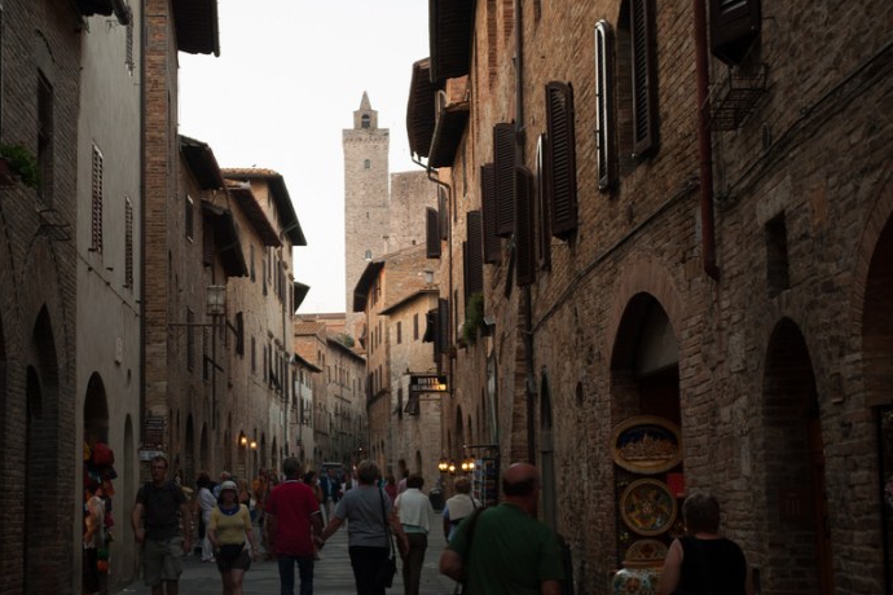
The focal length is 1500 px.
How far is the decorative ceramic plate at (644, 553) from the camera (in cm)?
1217.2
